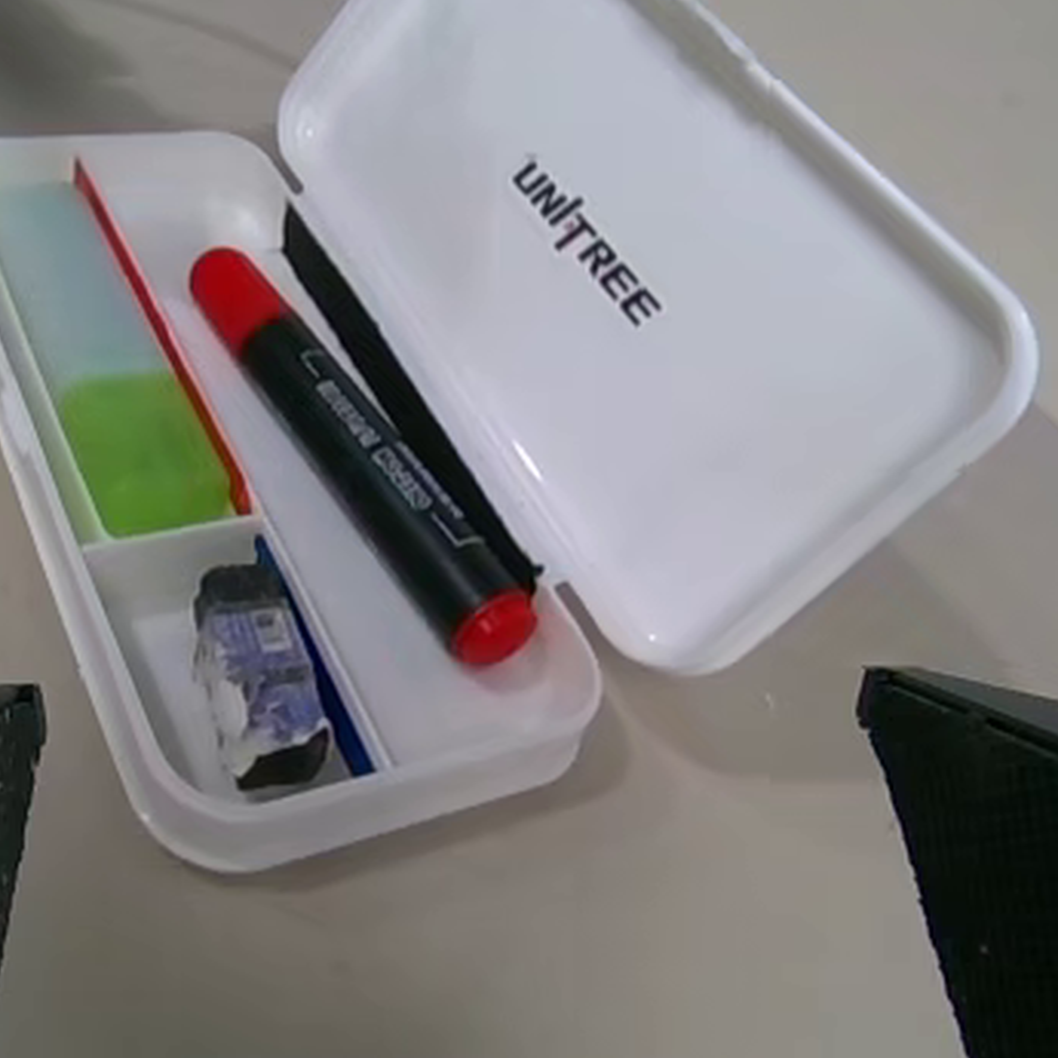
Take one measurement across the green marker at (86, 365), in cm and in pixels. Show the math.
Real size ≈ 2.4 cm
Edges: (47, 382), (152, 337)
Size in pixels = √((152 - 47)² + (382 - 337)²) = 114 px
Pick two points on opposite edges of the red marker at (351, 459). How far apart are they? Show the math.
Real size ≈ 1.7 cm
Edges: (326, 480), (391, 429)
Size in pixels = √((391 - 326)² + (480 - 429)²) = 83 px
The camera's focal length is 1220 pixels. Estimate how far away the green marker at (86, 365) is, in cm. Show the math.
Depth = focal length × real size / size in pixels = 1220 × 2.4 / 114 = 25.7 cm
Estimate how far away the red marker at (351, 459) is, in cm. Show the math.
Depth = focal length × real size / size in pixels = 1220 × 1.7 / 83 = 25.0 cm
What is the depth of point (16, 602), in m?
0.23
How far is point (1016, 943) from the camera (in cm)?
8.0
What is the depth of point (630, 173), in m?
0.24
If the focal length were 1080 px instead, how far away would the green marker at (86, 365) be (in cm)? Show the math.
Depth = focal length × real size / size in pixels = 1080 × 2.4 / 114 = 22.7 cm
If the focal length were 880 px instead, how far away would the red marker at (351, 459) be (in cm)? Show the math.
Depth = focal length × real size / size in pixels = 880 × 1.7 / 83 = 18.0 cm
